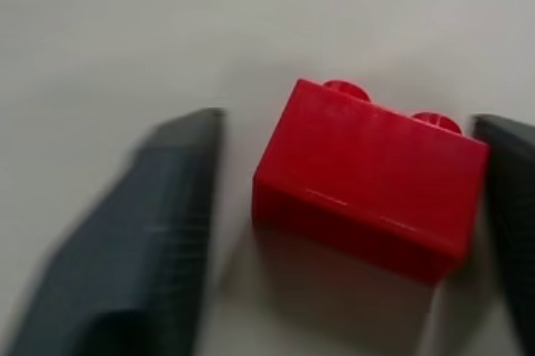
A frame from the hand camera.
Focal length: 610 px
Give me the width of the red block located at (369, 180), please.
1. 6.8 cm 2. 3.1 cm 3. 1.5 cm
2.
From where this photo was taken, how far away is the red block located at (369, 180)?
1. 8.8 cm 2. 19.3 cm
1.
